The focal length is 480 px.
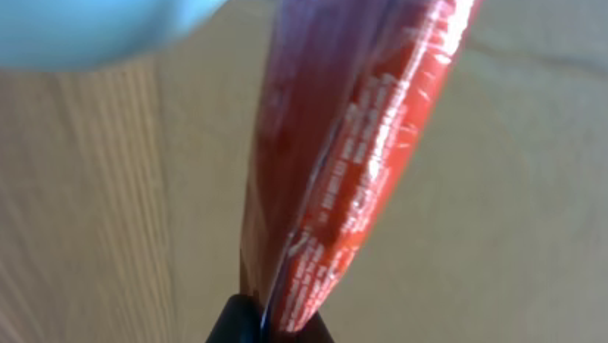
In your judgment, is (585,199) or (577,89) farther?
(585,199)

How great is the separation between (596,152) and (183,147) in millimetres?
215

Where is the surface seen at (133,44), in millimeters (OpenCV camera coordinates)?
(-26, -19, 69)

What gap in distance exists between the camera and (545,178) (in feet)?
0.817

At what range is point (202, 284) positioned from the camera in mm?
388

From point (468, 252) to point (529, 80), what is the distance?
128 mm

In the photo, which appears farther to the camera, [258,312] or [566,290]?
[566,290]

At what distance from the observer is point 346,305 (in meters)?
0.373

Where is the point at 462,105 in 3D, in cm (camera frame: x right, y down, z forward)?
(7.4, -3.1, 22.7)

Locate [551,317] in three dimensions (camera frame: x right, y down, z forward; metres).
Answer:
(0.165, 0.097, 0.333)

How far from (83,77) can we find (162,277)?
0.189m

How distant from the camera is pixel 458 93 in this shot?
223 millimetres

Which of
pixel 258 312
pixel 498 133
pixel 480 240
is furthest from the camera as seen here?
pixel 480 240

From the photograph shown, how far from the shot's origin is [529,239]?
28.3cm

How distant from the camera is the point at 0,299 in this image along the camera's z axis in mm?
143

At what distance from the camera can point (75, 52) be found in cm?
6.6

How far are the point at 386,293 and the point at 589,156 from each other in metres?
0.170

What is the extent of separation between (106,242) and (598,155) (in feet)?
0.763

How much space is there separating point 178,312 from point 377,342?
16.5cm

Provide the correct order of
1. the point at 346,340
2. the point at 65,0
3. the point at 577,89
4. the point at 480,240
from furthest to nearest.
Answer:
1. the point at 346,340
2. the point at 480,240
3. the point at 577,89
4. the point at 65,0

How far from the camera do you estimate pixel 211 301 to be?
404 mm

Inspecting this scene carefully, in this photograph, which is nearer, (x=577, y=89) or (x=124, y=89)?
(x=124, y=89)

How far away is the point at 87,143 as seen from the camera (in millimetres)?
171
